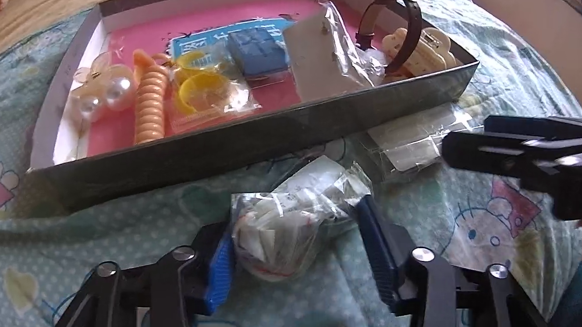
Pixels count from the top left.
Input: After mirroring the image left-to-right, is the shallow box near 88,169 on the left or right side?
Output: right
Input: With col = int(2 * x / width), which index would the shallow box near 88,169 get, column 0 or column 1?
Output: column 0
